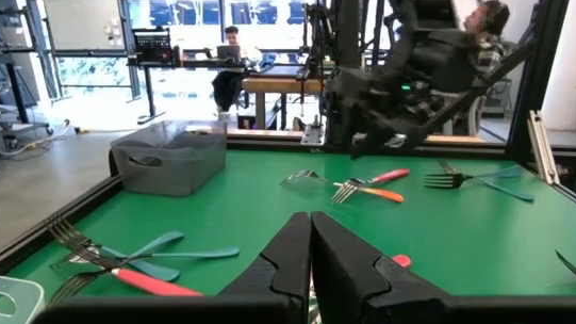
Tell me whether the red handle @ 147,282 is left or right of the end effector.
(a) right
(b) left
(b)
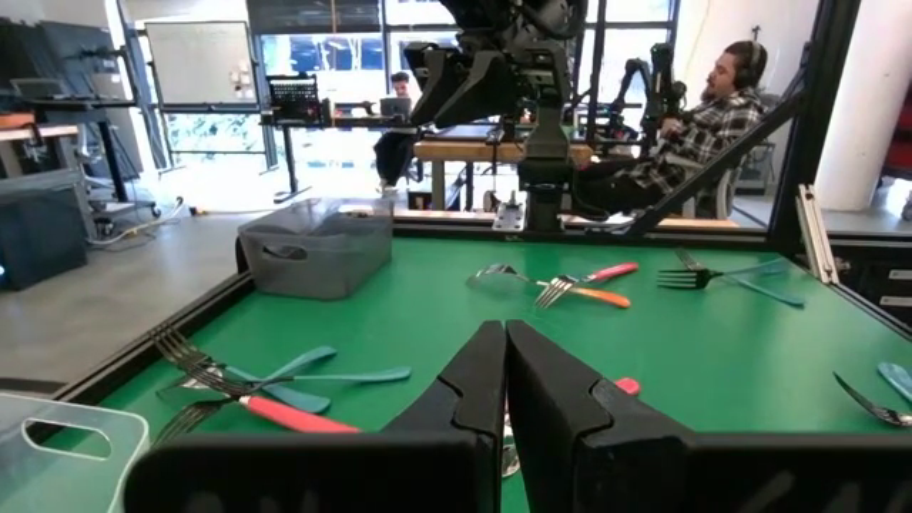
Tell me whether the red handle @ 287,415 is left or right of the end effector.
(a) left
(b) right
(a)
